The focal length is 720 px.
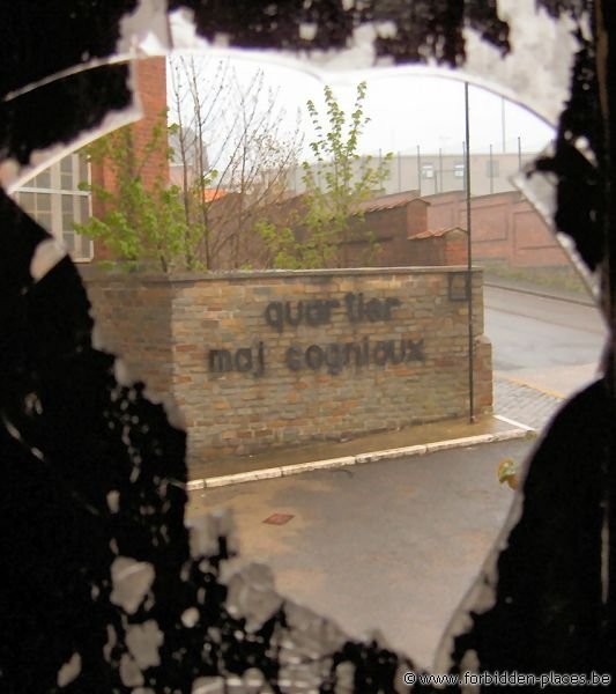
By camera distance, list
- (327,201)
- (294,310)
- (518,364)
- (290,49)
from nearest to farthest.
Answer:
(290,49), (294,310), (327,201), (518,364)

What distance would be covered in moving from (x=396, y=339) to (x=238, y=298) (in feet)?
6.61

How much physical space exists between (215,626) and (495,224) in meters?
12.5

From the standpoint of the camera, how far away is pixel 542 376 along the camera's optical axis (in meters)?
10.3

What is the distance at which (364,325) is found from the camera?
25.9 feet

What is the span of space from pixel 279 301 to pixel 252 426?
4.31ft

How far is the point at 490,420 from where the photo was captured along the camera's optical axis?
8.32 m

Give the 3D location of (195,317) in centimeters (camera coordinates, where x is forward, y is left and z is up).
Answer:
(668, 105, 28)

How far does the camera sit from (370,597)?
13.1 ft

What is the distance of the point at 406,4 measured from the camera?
4.56 feet

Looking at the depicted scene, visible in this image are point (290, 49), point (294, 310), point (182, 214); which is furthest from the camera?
point (294, 310)

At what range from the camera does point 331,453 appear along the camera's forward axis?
729 cm

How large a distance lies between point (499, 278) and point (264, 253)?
9.26 metres

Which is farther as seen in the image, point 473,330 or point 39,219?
point 473,330

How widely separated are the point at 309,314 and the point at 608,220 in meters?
6.26

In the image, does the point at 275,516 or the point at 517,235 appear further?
the point at 517,235

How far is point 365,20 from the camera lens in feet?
4.57

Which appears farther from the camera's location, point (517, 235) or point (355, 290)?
point (517, 235)

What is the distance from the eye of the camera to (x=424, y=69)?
144 cm

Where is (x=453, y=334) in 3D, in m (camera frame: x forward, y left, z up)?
(8.34, -1.70, 0.14)

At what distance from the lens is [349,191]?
9.45m

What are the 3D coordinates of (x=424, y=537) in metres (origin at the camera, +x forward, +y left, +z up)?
(5.07, -0.83, -1.35)

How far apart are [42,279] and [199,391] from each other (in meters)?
5.57
